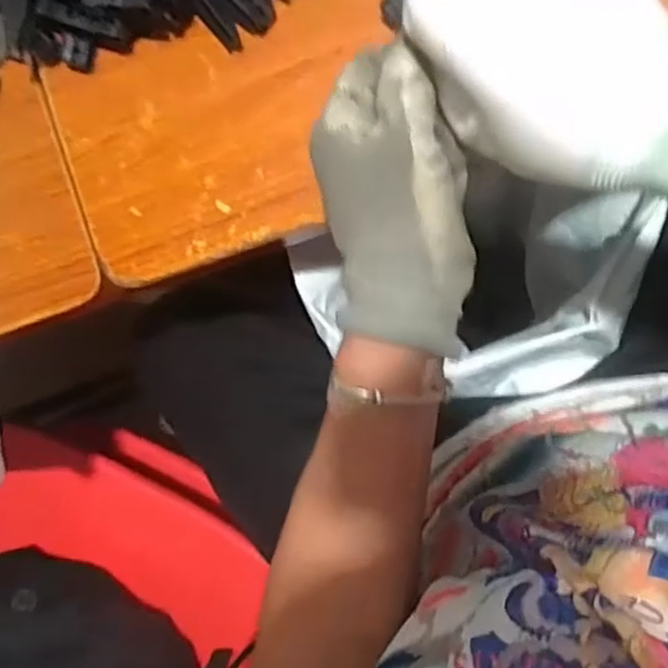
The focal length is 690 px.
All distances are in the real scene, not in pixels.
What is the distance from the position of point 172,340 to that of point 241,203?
234mm

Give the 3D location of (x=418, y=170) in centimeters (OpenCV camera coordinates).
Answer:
(3.6, -6.5, 28.0)

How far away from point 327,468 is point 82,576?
0.40m

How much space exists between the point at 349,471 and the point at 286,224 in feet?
0.51

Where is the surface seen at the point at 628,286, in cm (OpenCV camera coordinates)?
(22.3, -3.5, 49.4)

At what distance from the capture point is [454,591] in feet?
0.98

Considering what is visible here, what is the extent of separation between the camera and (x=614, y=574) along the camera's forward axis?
0.25 meters

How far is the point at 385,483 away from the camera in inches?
12.63

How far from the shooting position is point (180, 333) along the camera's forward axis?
0.61 metres

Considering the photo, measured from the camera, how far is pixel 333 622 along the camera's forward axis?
334 mm

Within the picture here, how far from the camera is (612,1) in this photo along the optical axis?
0.25 m

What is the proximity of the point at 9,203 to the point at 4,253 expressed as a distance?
30 millimetres

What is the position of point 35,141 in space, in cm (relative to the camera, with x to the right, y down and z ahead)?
(-17.0, -11.1, 44.2)

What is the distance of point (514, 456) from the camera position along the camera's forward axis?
403 mm

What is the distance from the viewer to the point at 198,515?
693 millimetres

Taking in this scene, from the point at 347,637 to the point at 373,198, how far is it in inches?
8.22

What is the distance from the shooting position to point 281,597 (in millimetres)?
340

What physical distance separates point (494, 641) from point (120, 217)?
1.026 feet
